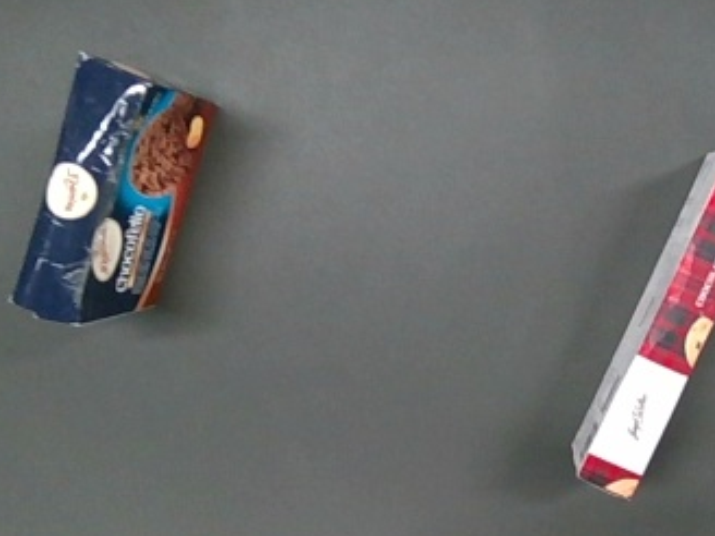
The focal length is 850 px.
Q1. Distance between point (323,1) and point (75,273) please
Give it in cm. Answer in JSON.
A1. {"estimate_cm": 24.9}

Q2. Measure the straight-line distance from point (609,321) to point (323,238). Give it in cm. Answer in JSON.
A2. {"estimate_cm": 21.7}

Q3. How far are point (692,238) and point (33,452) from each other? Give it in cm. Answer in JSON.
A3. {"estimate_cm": 51.2}

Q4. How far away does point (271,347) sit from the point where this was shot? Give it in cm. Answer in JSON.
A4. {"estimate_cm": 64.4}

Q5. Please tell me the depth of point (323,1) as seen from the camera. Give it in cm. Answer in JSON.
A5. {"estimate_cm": 62.1}

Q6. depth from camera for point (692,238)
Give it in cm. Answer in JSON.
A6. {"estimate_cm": 49.4}

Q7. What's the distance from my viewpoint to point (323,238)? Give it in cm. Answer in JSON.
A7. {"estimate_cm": 63.2}

